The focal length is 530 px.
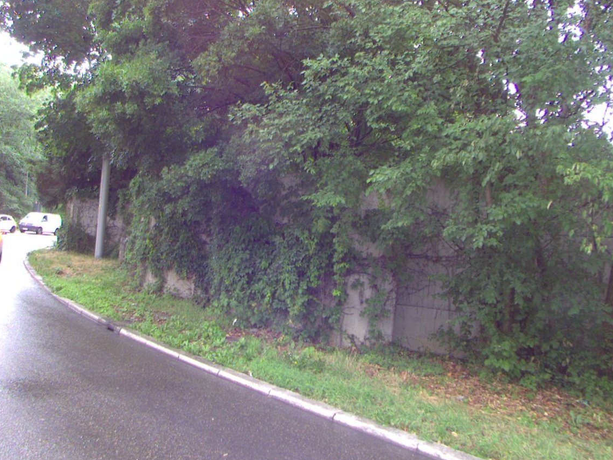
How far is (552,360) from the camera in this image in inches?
319

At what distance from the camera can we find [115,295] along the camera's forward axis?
41.5 ft

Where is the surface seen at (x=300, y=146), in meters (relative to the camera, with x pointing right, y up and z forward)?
(-0.09, 1.02, 6.96)

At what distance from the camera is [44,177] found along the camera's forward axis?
24.7m

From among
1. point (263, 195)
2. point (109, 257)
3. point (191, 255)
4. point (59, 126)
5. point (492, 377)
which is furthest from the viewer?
point (109, 257)

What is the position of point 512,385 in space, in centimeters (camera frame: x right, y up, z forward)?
(287, -212, 782)

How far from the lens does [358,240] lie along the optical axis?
9.56 metres

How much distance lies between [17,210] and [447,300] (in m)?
65.1

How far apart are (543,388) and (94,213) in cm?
2119

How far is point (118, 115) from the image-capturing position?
31.7 feet

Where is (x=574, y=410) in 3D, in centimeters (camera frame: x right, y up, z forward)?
(322, -211, 679)

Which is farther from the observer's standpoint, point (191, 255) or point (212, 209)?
point (191, 255)

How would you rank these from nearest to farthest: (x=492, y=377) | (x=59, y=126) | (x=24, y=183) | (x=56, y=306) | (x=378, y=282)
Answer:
(x=492, y=377) < (x=378, y=282) < (x=56, y=306) < (x=59, y=126) < (x=24, y=183)

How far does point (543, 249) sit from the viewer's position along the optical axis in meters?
8.24

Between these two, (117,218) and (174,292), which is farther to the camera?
(117,218)

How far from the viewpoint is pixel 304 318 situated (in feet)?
31.5

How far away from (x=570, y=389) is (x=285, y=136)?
5251 millimetres

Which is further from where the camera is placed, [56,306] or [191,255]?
[191,255]

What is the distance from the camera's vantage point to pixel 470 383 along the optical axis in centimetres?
773

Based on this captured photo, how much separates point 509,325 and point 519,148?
161 inches

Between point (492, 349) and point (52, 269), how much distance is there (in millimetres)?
14525

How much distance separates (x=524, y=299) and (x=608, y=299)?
231 centimetres

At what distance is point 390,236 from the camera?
8324mm
